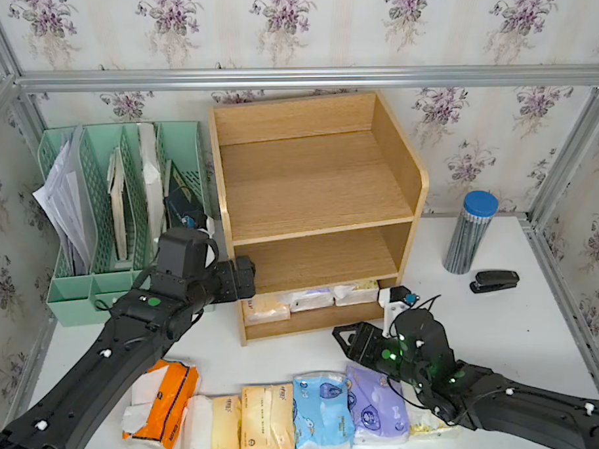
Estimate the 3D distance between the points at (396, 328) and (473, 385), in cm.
12.5
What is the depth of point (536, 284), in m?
1.108
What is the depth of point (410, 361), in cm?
69.7
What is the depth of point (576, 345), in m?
1.010
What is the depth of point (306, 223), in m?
0.772
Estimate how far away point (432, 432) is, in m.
0.838
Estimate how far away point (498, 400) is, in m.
0.589
